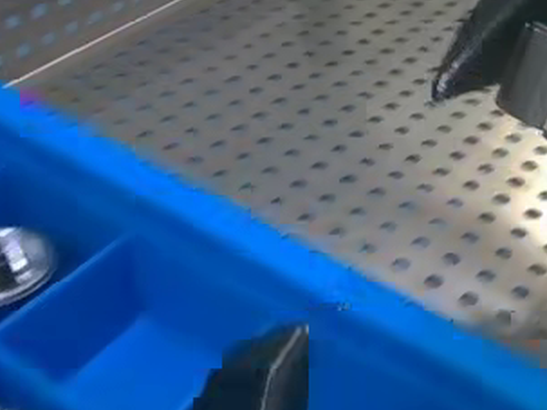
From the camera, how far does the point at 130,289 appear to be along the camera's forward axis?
0.226 metres

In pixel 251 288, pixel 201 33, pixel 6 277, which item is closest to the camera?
pixel 251 288

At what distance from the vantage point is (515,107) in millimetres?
182

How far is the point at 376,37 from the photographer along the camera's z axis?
1.351 feet

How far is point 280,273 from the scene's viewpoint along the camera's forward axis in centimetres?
18.0

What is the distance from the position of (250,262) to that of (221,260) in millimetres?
11

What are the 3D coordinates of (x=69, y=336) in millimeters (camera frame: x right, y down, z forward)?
(-60, 39, 213)

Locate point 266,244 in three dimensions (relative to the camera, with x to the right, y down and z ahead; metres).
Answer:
(-0.002, 0.011, 0.187)

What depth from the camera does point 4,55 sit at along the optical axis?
37.6 centimetres

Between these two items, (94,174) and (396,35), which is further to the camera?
(396,35)

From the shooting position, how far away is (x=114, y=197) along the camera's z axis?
8.40 inches

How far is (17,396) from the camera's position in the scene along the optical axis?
190 mm

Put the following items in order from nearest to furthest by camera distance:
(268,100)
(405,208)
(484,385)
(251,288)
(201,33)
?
(484,385)
(251,288)
(405,208)
(268,100)
(201,33)

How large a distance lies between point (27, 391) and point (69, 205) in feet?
0.211

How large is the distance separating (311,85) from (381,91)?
0.119ft

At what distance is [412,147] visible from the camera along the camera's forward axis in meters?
0.331

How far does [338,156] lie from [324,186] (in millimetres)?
24

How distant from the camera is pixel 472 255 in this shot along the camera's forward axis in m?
0.275

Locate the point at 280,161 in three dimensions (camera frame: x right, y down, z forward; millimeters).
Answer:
(4, -19, 325)

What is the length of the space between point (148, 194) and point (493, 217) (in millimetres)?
155

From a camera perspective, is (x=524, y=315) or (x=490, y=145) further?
(x=490, y=145)

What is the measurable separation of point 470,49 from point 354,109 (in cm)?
17.4

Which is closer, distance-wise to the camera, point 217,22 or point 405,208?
point 405,208
